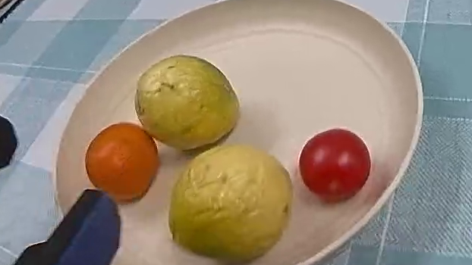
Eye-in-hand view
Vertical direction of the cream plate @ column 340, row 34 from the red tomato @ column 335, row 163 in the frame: up
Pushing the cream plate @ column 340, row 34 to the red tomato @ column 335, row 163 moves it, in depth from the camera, closer
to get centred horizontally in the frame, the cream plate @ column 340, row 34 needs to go left.
